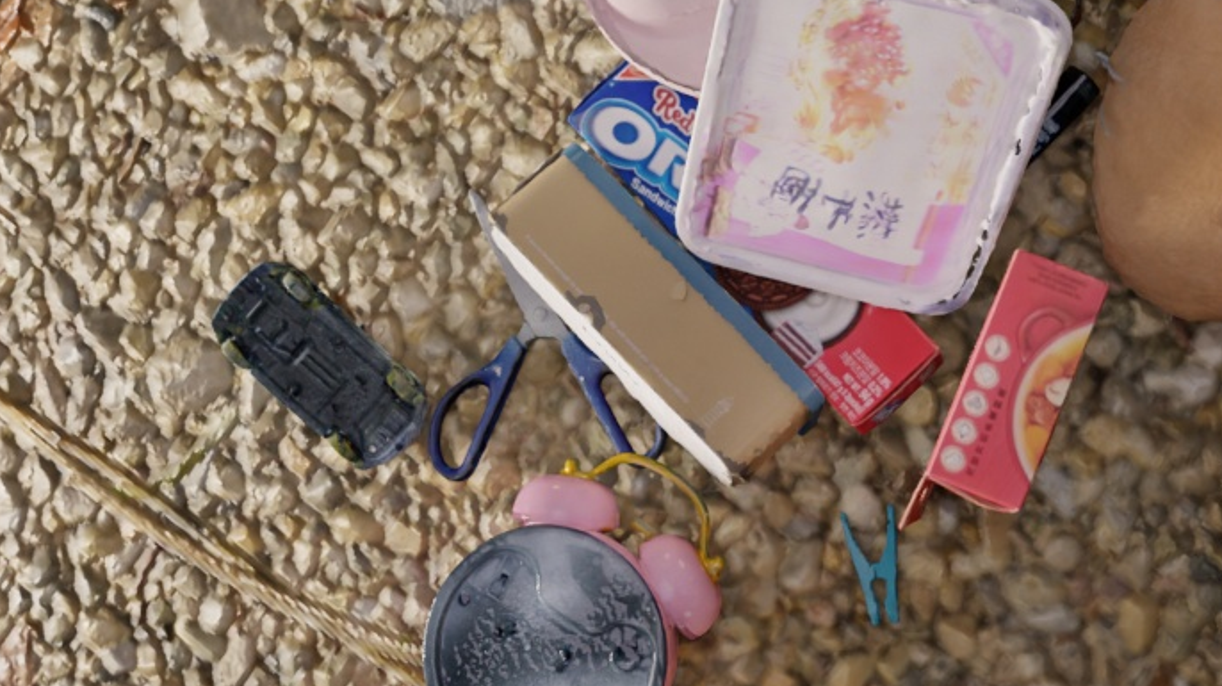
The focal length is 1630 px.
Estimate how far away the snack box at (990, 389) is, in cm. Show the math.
Edge pixels: (1024, 250), (910, 525)
Physical size: about 13.1 cm
Apparent size = sqrt((1024 - 910)^2 + (525 - 250)^2) = 298 px
Depth = focal length * physical size / apparent size = 1630 * 13.1 / 298 = 71.7 cm
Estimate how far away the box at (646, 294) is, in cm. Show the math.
Edge pixels: (525, 181), (779, 448)
Physical size: about 17.1 cm
Apparent size = sqrt((779 - 525)^2 + (448 - 181)^2) = 369 px
Depth = focal length * physical size / apparent size = 1630 * 17.1 / 369 = 75.5 cm
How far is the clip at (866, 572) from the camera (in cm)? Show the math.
Edge pixels: (846, 513), (869, 622)
Physical size: about 5.2 cm
Apparent size = sqrt((869 - 846)^2 + (622 - 513)^2) = 111 px
Depth = focal length * physical size / apparent size = 1630 * 5.2 / 111 = 76.4 cm
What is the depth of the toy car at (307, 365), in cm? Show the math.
Edge pixels: (235, 285), (408, 445)
Physical size: about 11.8 cm
Apparent size = sqrt((408 - 235)^2 + (445 - 285)^2) = 236 px
Depth = focal length * physical size / apparent size = 1630 * 11.8 / 236 = 81.5 cm
